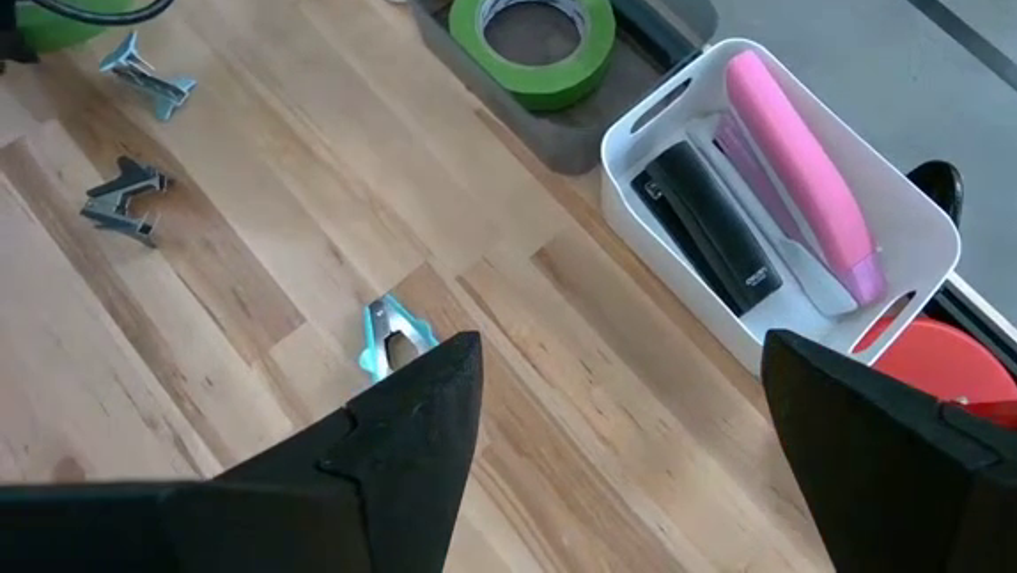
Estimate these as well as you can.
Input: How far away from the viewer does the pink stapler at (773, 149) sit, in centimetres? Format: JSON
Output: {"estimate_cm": 35.6}
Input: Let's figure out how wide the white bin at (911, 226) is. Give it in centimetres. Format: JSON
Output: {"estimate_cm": 20.1}
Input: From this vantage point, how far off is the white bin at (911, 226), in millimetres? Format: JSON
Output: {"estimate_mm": 354}
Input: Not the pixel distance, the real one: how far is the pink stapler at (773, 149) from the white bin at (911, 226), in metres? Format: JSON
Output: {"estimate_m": 0.098}
